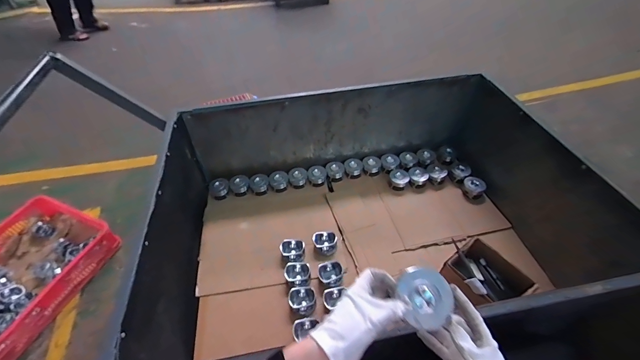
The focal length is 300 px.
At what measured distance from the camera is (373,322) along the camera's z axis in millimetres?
346

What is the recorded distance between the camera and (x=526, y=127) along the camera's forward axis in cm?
86.2

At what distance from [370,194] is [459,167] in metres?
0.348

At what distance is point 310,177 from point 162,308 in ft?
2.117

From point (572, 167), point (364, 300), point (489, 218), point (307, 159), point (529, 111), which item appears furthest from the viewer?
point (307, 159)

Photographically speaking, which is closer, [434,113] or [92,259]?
[434,113]

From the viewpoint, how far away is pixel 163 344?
640mm

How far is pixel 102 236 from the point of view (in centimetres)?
127.9

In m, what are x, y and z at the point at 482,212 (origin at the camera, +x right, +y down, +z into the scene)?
(0.550, 0.109, 1.012)

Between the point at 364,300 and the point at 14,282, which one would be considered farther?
the point at 14,282

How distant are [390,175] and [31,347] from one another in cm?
145.3

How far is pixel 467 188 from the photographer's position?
107.7 centimetres

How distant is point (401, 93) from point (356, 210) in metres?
0.439

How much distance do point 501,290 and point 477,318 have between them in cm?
51.1

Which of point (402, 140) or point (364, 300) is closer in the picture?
point (364, 300)

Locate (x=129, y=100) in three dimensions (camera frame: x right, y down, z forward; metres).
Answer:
(-0.557, -0.233, 0.863)

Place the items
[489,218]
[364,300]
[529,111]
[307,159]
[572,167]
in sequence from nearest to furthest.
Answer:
[364,300] < [572,167] < [529,111] < [489,218] < [307,159]

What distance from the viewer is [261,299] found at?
2.831 ft

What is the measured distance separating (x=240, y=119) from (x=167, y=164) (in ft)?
0.955

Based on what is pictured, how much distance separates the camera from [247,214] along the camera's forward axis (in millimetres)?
1082

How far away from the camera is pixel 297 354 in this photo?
0.326 meters

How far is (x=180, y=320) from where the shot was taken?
0.744 metres

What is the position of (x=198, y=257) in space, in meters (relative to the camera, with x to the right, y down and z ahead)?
(-0.391, 0.248, 0.958)
